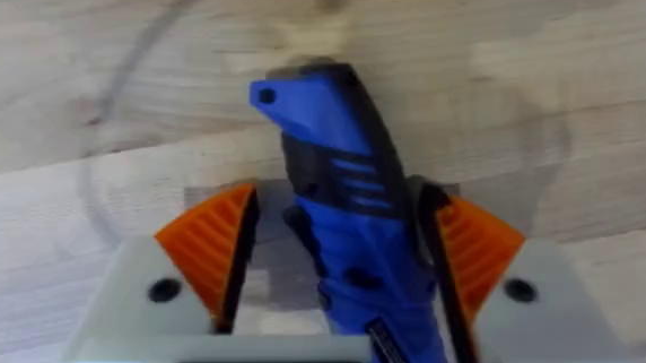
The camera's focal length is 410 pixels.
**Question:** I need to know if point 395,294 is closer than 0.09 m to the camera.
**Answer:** nope

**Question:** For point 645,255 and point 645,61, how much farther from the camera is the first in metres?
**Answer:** 0.031

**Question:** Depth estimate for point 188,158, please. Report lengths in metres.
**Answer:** 0.193

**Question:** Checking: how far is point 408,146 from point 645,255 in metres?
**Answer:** 0.152

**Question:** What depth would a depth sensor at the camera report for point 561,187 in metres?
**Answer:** 0.210

